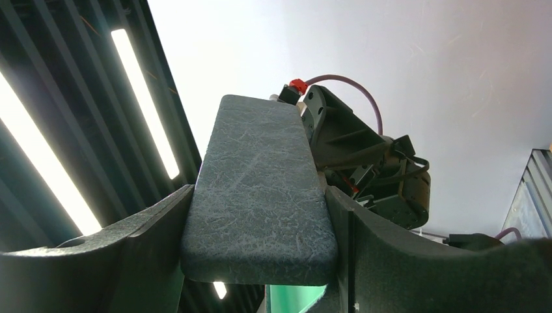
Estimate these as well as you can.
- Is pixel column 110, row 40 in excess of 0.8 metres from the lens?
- yes
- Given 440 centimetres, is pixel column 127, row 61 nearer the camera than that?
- yes
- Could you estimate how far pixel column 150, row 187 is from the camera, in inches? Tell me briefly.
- From the lens, pixel column 150, row 187 is about 87.2 inches away.
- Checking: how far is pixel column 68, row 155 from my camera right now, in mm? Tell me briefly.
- The camera is separated from pixel column 68, row 155 by 1706 millimetres.
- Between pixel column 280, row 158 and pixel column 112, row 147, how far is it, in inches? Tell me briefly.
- Taking depth into account, pixel column 112, row 147 and pixel column 280, row 158 are 80.7 inches apart.
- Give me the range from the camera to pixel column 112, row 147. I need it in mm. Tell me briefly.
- From where the picture was taken, pixel column 112, row 147 is about 1893 millimetres away.
